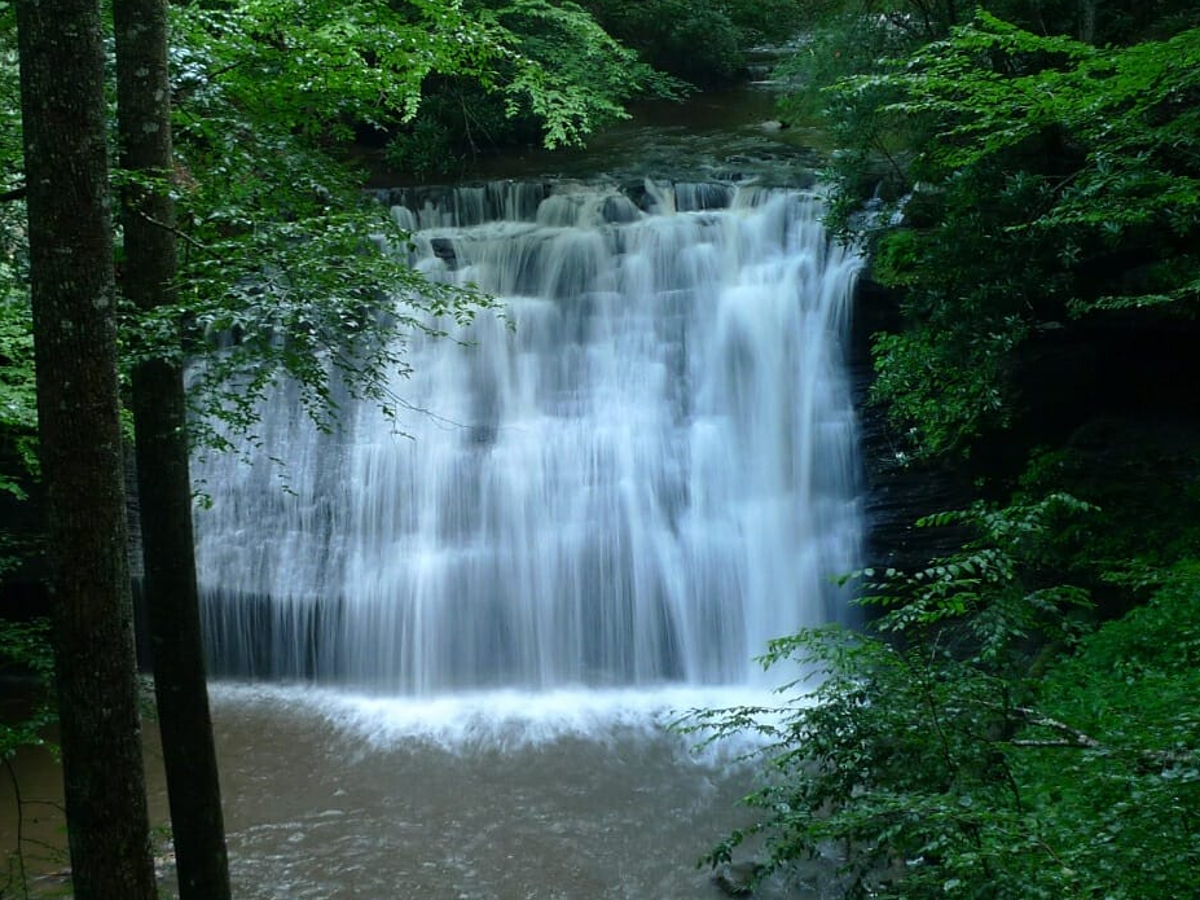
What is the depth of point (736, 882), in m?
7.359
